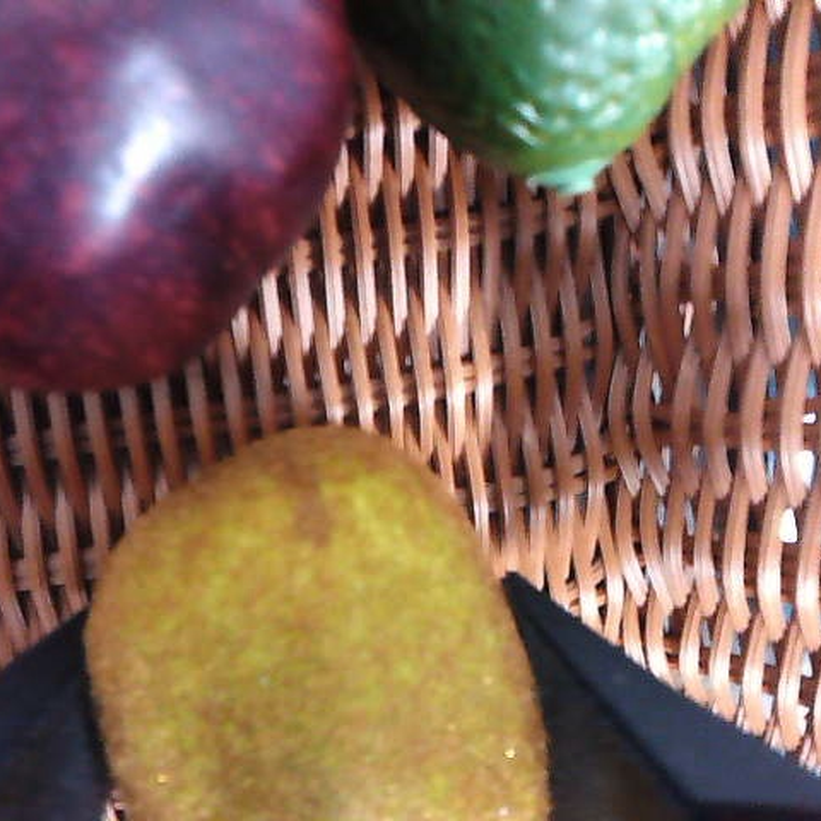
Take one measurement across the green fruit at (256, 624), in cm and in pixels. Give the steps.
Physical size ≈ 5.0 cm
Edge pixels: (89, 624), (513, 624)
Size in the image = 513 - 89 = 424 px
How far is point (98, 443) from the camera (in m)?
0.127
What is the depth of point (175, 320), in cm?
7.3
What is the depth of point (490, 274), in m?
0.129
